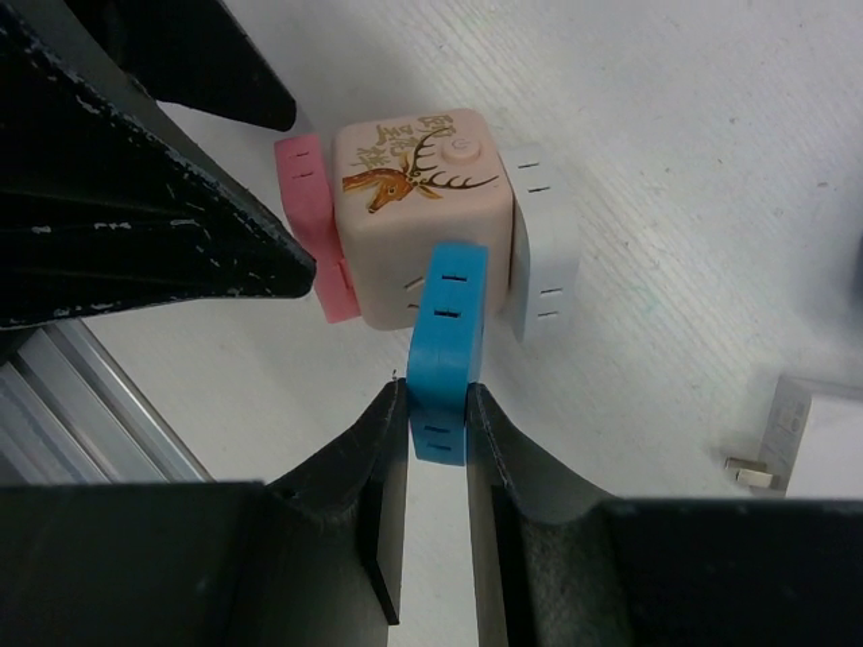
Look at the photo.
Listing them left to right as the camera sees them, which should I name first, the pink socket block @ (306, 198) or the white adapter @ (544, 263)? the pink socket block
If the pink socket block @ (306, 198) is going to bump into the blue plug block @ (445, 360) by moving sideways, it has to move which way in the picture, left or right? right
